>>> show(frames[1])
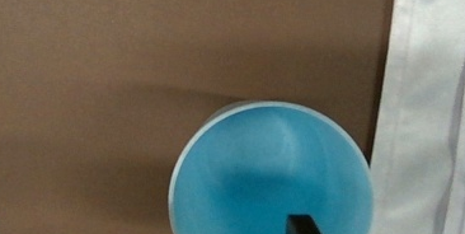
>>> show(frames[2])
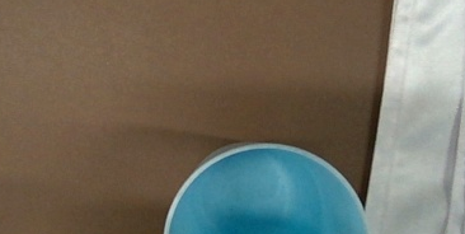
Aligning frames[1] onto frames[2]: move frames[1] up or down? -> down
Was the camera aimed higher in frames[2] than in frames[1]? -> yes
